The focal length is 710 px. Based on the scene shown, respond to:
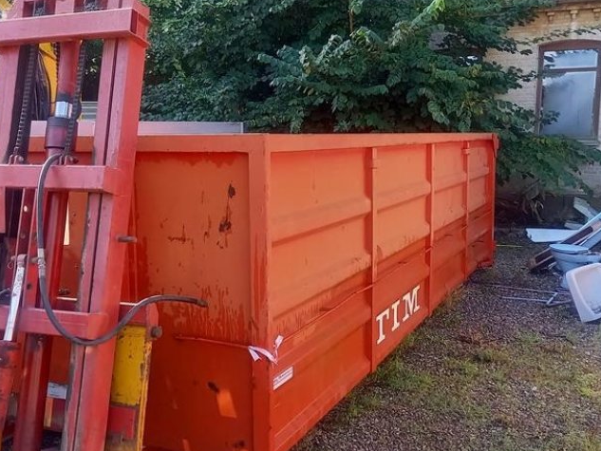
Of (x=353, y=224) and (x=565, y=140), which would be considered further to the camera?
(x=565, y=140)

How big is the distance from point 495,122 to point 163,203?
881 cm

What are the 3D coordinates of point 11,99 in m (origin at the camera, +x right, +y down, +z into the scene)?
(-1.15, -0.50, 2.79)

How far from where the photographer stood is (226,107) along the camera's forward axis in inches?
405

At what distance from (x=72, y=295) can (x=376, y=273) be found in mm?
1765

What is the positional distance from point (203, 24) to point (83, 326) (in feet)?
27.4

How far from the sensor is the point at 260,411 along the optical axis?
9.11ft

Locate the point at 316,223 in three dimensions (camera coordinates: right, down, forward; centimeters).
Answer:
(7, -1, 323)

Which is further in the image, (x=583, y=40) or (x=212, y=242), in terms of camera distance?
(x=583, y=40)

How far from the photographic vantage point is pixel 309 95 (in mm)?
9715

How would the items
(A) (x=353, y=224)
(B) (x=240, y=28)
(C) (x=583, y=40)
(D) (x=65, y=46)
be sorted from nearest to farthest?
1. (D) (x=65, y=46)
2. (A) (x=353, y=224)
3. (B) (x=240, y=28)
4. (C) (x=583, y=40)

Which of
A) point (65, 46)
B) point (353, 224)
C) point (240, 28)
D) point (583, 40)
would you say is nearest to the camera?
point (65, 46)

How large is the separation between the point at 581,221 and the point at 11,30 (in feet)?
39.7

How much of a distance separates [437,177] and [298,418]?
114 inches

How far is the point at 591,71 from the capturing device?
14458 millimetres

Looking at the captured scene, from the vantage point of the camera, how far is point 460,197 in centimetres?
647

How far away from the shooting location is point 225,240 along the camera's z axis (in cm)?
277

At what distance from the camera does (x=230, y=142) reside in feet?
8.84

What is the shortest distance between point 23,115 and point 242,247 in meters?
1.02

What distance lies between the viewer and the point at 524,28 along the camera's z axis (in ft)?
47.9

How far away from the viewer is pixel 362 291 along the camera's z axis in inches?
154

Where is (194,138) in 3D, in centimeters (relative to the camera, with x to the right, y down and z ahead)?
(-41, -34, 274)

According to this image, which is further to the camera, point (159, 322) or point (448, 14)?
point (448, 14)
